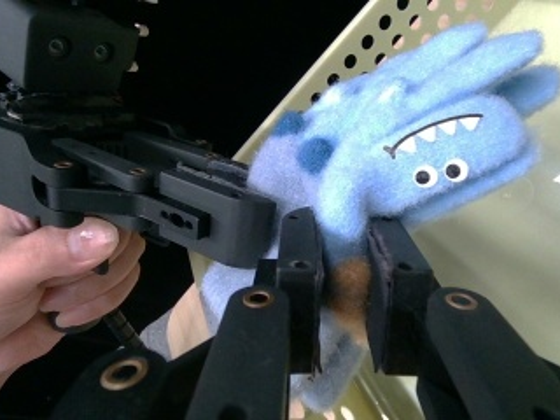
the spot at pixel <382, 42> or the spot at pixel <310, 245> farther away	spot at pixel <382, 42>
the spot at pixel <336, 364> camera depth (millimetres)	95
distance camera to the spot at pixel <382, 224> (millimetres)	89
the spot at pixel <539, 125> distance from viewpoint (millimetres)	204
the spot at pixel <13, 279> camera distance (millimetres)	153
the spot at pixel <252, 223> depth (millimetres)	121
